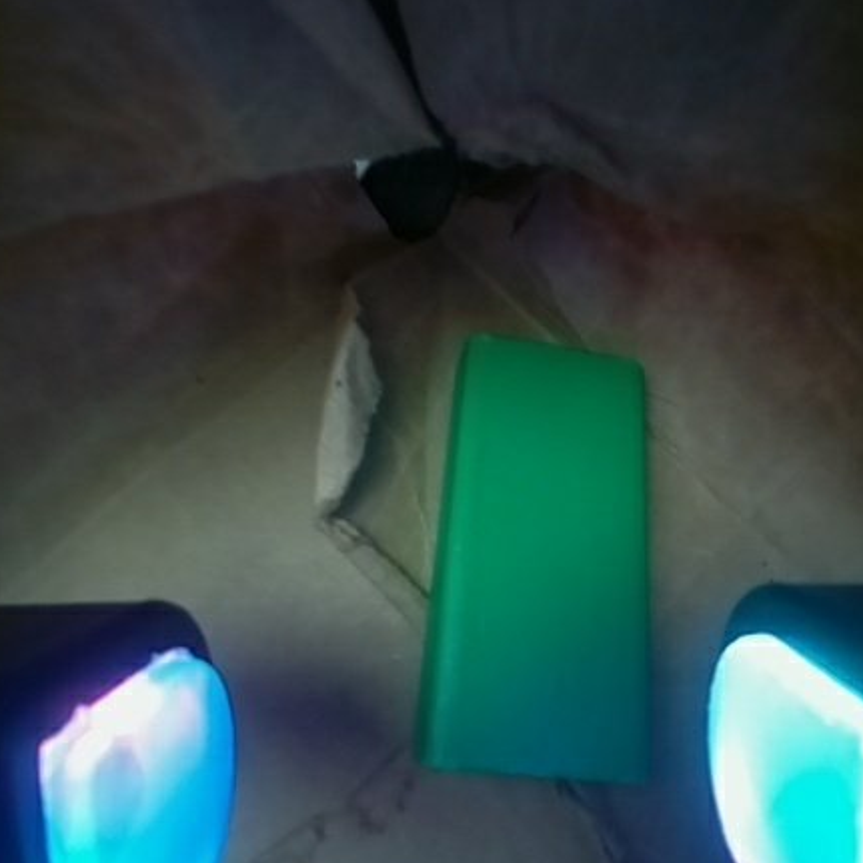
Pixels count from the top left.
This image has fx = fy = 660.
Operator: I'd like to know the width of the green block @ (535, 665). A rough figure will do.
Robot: 1 inch.
